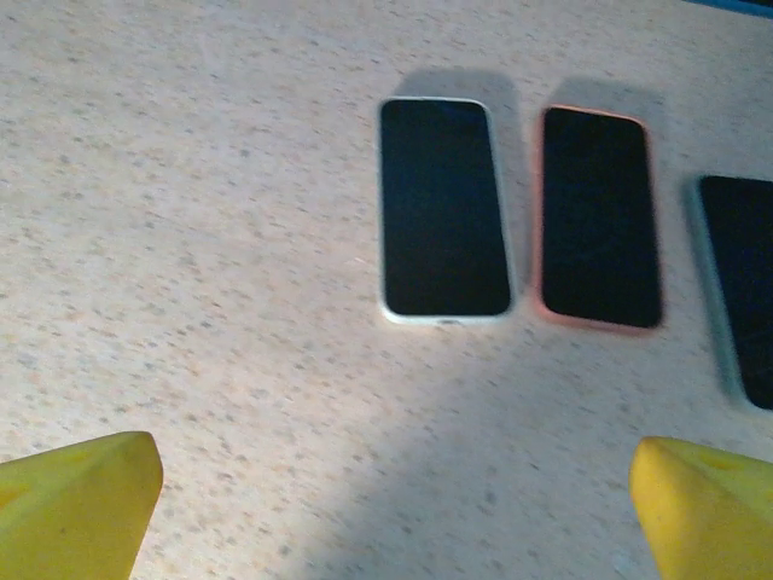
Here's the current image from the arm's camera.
Say whether the dark phone at <737, 204> is left of the gripper. (Y/N) -> N
fingertips to the dark phone at <737, 204>, forward component along the tool axis only in m? Use a full sentence. -> The remaining forward travel before the fingers are even with the dark phone at <737, 204> is 0.218 m.
